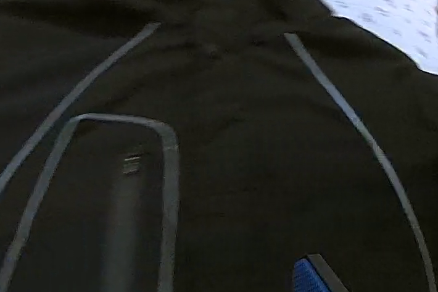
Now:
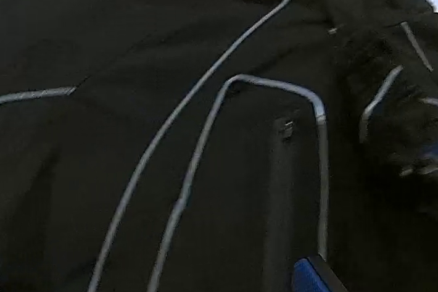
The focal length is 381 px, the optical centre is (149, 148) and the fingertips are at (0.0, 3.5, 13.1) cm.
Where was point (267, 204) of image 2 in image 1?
[104, 238]
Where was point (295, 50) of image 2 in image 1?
[151, 80]
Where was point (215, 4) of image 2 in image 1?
[72, 43]
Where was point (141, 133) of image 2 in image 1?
out of view
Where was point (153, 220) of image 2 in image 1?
out of view
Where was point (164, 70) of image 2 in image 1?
[15, 115]
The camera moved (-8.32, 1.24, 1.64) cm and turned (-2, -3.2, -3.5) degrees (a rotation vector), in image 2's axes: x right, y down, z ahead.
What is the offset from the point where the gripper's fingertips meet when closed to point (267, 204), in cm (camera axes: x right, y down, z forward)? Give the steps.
Same point in image 1: (104, 238)
Lens distortion: small
Without the rotation = (104, 238) rotated by (2, 3.2, 3.5) degrees = (121, 221)
Shift in x = 121 - 267 = -146 px
Pixels from centre = 121 - 149 = -28 px
Depth = (focal length * move right - pixels from centre * move ahead) / shift = (381 * (-8.32) - (-28) * 1.64) / (-146) = (-3169.92 - (-45.92)) / (-146) = -3124 / (-146) = 21.4 cm
Right of the camera: about 6.9 cm
Down from the camera: about 3.2 cm
Offset = (right, down, depth) - fingertips = (6.9, 3.2, 21.4) - (0.0, 3.5, 13.1) = (6.9, -0.3, 8.3) cm
Between the fingers? no
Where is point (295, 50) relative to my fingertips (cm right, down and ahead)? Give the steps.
Same point in image 1: (151, 80)
Lens distortion: too large to triangulate
Estimated depth: about 24.9 cm
Right of the camera: about 10.3 cm
Down from the camera: about -6.9 cm
Offset = (right, down, depth) - fingertips = (10.3, -6.9, 24.9) - (0.0, 3.5, 13.1) = (10.3, -10.4, 11.8) cm
Between the fingers? no
